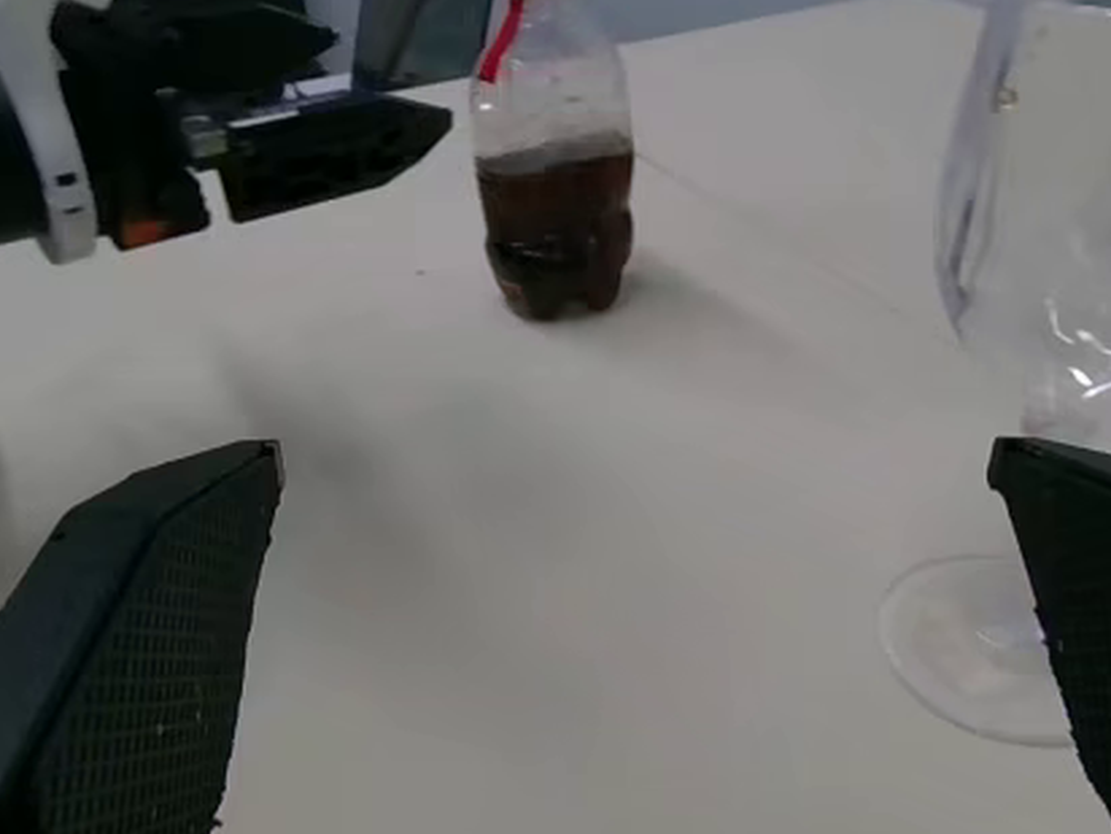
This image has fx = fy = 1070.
The width of the dark brown drink near (559, 225) is 2 in.
The range from the camera to the bottle near (554, 136) is 15 in.
The camera sees the dark brown drink near (559, 225) at a depth of 16 in.
